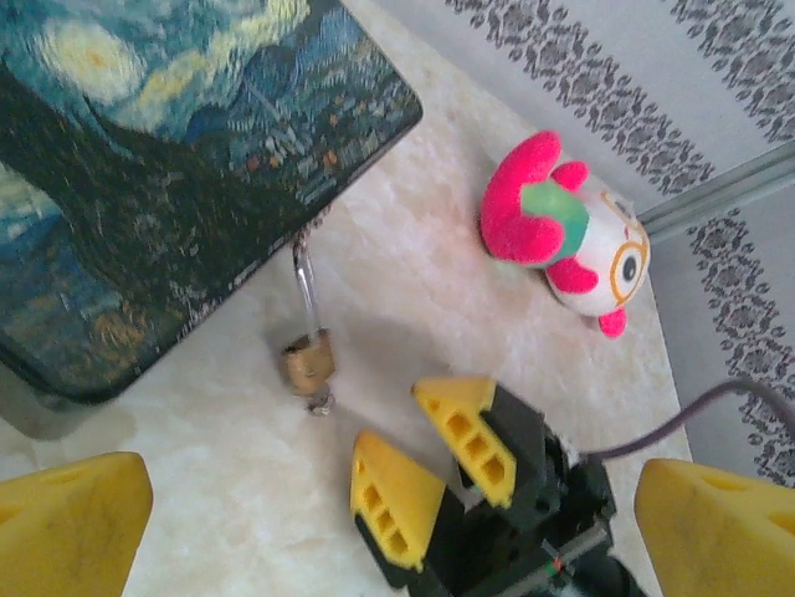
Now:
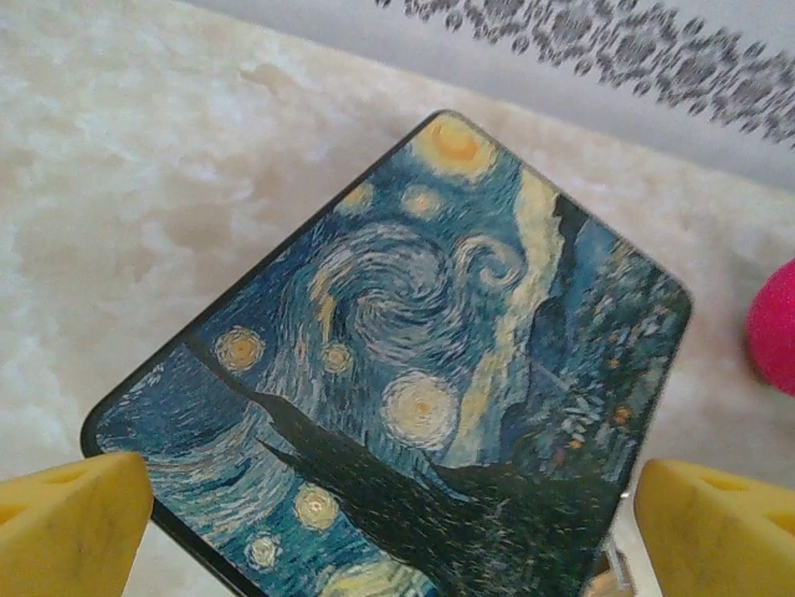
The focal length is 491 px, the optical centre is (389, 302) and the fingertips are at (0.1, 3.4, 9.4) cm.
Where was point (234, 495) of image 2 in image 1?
out of view
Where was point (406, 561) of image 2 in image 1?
[29, 178]
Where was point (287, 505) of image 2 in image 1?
out of view
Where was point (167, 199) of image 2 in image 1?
out of view
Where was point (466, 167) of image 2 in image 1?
out of view
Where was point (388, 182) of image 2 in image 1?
out of view
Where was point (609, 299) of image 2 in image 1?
[343, 74]
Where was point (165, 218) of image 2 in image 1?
out of view
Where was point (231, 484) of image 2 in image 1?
out of view
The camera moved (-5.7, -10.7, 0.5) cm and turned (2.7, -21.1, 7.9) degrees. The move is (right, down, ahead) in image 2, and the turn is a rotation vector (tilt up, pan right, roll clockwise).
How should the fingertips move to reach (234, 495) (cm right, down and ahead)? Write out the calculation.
Same point in image 1: out of view, so can't triangulate
Estimated depth ≈ 16.3 cm
Right of the camera = (x - centre x) * depth / focal length = (234 - 389) * 16.3 / 491 = -5.1 cm
Down from the camera = (y - centre y) * depth / focal length = (495 - 302) * 16.3 / 491 = 6.4 cm
Offset = (right, down, depth) - fingertips = (-5.1, 6.4, 16.3) - (0.1, 3.4, 9.4) = (-5.2, 3.0, 6.9) cm
Between the fingers? no
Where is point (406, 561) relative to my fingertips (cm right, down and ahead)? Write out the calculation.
Same point in image 1: (29, 178)
Lens distortion: small
With the camera's turn undone = (29, 178) rotated by (-2.7, 21.1, -7.9) degrees = (248, 252)
Shift in y = 252 - 561 = -309 px
Pixels from centre = 252 - 302 = -50 px
Depth = (focal length * move down - pixels from centre * move ahead) / shift = (491 * (-10.7) - (-50) * 0.5) / (-309) = (-5253.7 - (-25)) / (-309) = -5228.7 / (-309) = 16.9 cm
Right of the camera = (x - centre x) * depth / focal length = (406 - 389) * 16.9 / 491 = 0.6 cm
Down from the camera = (y - centre y) * depth / focal length = (561 - 302) * 16.9 / 491 = 8.9 cm
Offset = (right, down, depth) - fingertips = (0.6, 8.9, 16.9) - (0.1, 3.4, 9.4) = (0.5, 5.5, 7.5) cm
Between the fingers? no
